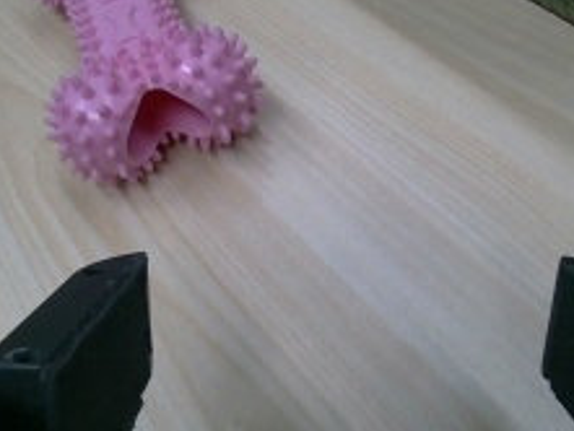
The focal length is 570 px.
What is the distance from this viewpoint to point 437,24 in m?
0.189

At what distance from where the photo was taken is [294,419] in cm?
12.3

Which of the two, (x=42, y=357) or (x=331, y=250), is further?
(x=331, y=250)

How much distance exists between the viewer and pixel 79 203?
164mm

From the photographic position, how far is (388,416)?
0.396 feet

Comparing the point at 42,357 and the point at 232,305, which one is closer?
the point at 42,357

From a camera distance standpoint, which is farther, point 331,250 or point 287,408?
point 331,250

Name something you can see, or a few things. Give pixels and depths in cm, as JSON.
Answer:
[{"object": "pink toy", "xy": [133, 50], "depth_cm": 15.4}]

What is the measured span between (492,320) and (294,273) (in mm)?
49

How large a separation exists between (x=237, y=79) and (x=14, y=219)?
0.251 feet

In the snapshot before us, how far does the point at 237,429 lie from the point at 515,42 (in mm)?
144

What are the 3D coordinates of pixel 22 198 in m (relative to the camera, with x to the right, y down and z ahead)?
(-0.078, -0.005, 0.168)

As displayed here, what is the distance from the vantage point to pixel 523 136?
0.522 feet

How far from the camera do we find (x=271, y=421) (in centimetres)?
12.3

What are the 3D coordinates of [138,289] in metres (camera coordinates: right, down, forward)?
(-0.023, 0.012, 0.088)

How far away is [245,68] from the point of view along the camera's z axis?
0.510 feet

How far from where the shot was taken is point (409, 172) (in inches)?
6.17

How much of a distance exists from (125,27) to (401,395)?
0.402 ft
